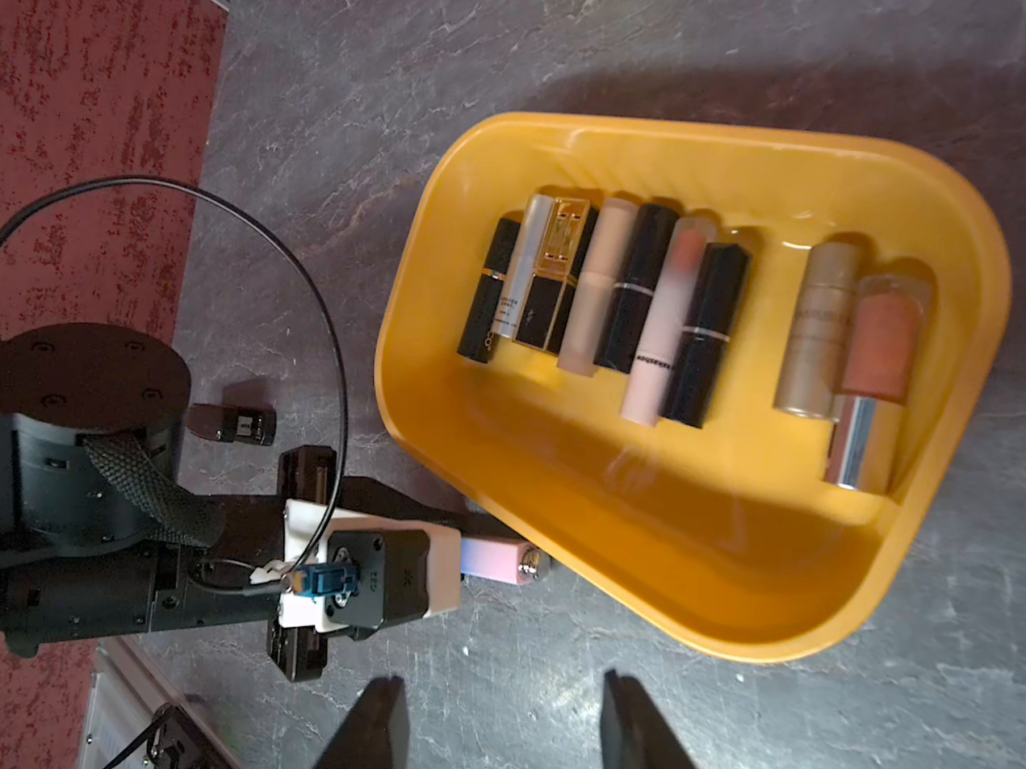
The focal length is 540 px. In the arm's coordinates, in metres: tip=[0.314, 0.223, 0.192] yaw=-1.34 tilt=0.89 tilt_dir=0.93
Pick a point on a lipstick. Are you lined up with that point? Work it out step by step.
Lipstick: pixel (693, 232)
Spot straight below the gripper: (739, 599)
Gap right in the picture: about -0.012 m
Gap up in the picture: about 0.150 m
Picture right, in the arm's axes = (cos(yaw), sin(yaw)) = (cos(-1.34), sin(-1.34)) = (0.229, -0.973)
Picture up, in the arm's axes = (-sin(yaw), cos(yaw)) = (0.973, 0.229)
Move = gap right * picture right + gap up * picture up = -0.012 * (0.229, -0.973) + 0.150 * (0.973, 0.229) = (0.143, 0.046) m
New position = tip + move = (0.314, 0.223) + (0.143, 0.046) = (0.457, 0.269) m
Length of the move = sqrt(0.143^2 + 0.046^2) = 0.150 m
Lined up (within 0.02 m)? 0.150 >= 0.02, so no
